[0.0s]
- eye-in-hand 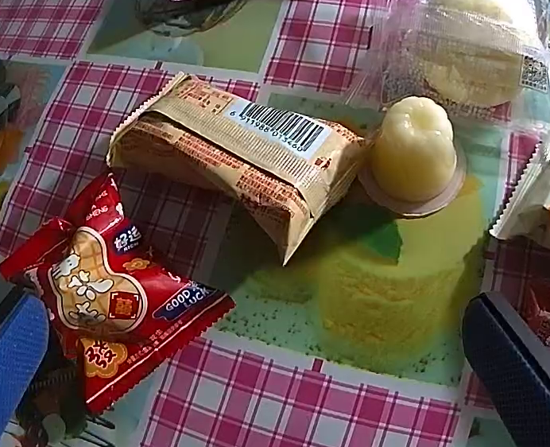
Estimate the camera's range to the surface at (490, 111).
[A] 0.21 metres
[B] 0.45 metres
A
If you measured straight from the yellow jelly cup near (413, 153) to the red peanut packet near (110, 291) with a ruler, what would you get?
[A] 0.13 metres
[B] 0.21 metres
A
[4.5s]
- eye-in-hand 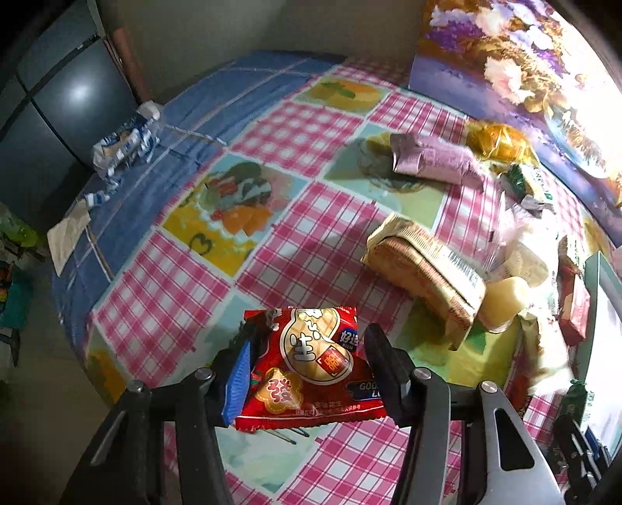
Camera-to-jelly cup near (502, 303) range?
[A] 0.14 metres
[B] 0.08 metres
A
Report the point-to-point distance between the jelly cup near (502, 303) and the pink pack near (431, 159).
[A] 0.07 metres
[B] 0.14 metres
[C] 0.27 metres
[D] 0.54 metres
B
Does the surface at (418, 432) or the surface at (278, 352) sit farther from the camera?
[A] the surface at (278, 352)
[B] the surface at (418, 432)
A
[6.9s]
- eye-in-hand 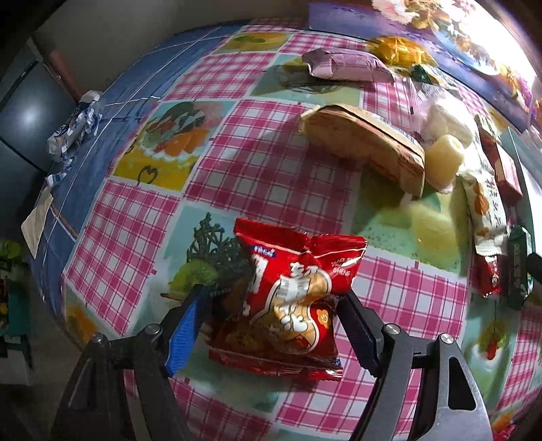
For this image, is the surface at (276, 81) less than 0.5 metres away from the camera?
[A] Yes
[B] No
A
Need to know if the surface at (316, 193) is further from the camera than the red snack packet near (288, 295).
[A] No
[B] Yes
B
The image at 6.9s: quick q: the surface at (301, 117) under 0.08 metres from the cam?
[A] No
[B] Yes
A
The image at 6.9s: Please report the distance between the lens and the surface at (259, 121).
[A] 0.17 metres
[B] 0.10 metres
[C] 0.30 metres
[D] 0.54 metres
A
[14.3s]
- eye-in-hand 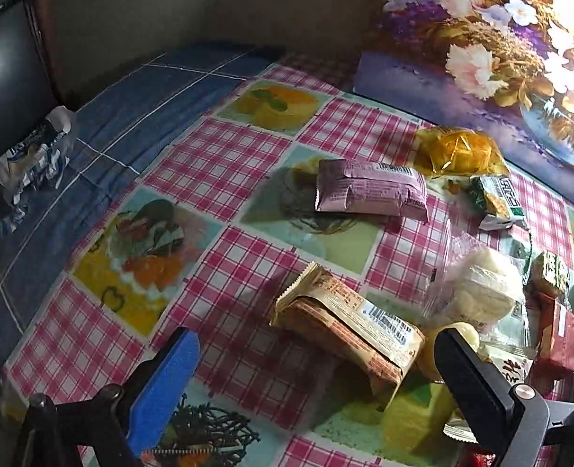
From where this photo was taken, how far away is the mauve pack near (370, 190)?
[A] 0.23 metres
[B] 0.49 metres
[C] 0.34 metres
A
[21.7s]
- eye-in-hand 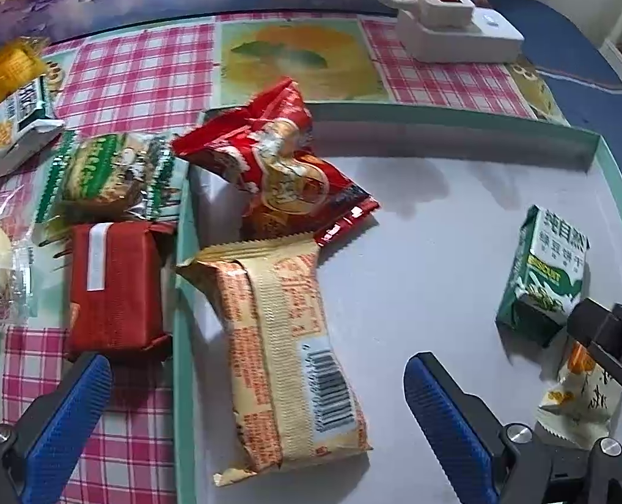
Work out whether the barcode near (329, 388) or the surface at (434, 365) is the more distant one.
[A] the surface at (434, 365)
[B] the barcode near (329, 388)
B
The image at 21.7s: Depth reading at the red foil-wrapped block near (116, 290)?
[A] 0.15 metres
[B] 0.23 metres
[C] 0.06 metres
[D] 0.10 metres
A
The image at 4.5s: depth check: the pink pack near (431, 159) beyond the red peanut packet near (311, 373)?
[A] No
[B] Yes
B
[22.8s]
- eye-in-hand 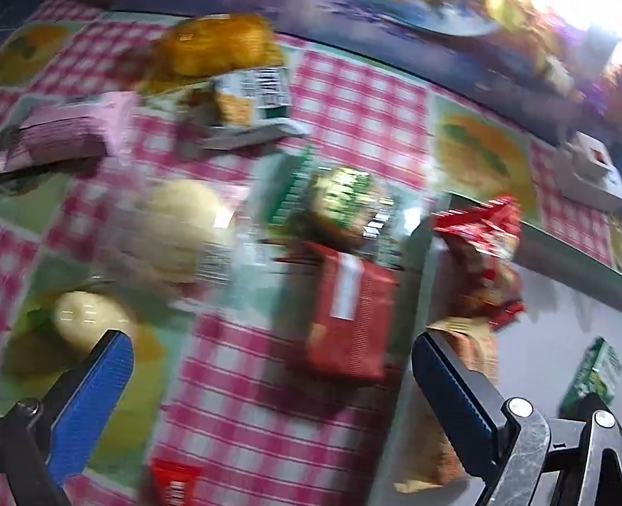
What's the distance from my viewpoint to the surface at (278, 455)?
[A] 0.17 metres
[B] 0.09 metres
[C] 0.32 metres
A
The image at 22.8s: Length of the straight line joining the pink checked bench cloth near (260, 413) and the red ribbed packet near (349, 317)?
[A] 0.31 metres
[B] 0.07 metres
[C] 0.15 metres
B
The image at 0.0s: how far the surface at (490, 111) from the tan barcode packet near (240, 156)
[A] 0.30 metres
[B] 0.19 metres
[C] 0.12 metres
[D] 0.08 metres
C
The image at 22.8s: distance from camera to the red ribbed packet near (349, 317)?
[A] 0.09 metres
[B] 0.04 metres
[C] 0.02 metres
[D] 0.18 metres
D
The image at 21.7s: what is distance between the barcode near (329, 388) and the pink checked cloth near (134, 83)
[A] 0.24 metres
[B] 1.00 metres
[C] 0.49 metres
A
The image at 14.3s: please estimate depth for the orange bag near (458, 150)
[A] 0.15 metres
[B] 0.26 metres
B
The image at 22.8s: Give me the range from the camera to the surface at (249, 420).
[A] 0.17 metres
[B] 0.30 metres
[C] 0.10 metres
A
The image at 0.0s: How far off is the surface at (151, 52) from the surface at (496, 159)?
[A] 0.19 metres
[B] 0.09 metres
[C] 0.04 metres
A
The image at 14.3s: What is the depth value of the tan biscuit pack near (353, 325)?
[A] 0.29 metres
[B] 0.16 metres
B
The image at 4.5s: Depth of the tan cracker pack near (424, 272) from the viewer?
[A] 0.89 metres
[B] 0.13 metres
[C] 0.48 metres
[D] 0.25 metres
B
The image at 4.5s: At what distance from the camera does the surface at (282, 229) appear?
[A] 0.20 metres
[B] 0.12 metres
A
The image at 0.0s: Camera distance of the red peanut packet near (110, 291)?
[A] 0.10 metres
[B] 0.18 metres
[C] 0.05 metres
B
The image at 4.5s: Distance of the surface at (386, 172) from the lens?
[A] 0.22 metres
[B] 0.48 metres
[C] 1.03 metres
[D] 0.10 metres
A
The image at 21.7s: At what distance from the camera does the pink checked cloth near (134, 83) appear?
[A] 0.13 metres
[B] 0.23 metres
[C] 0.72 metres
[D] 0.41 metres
B
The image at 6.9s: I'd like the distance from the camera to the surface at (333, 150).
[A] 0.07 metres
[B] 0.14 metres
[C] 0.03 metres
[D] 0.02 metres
B
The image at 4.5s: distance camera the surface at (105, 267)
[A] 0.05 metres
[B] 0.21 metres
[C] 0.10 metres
B
